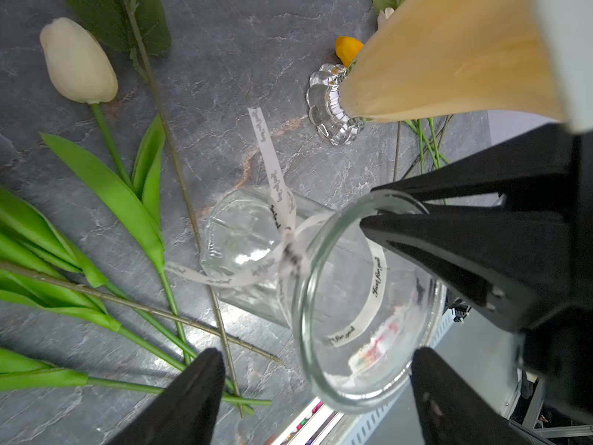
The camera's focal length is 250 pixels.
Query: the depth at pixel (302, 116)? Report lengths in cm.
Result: 29.2 cm.
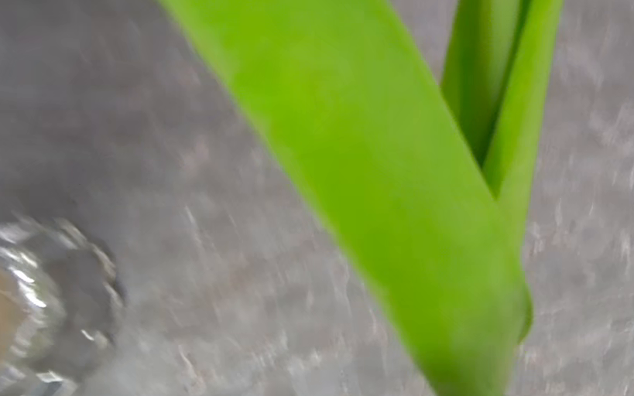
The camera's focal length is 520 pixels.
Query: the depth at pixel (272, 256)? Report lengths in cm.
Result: 30.8 cm.
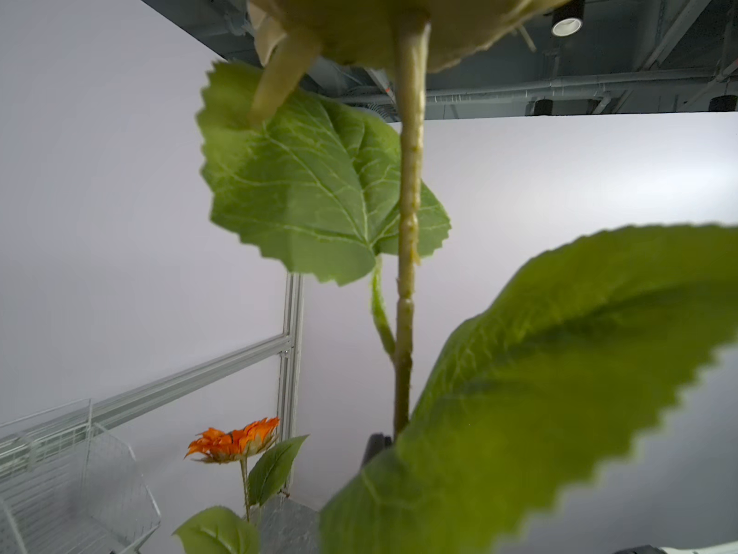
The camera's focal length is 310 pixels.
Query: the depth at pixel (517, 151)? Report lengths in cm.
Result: 62.3 cm.
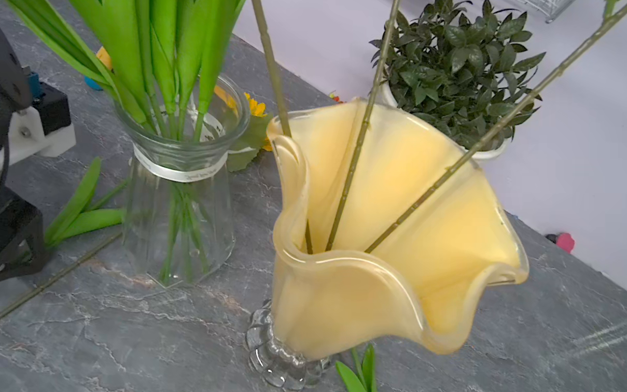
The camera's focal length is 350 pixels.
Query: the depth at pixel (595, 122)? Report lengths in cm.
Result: 51.2 cm.
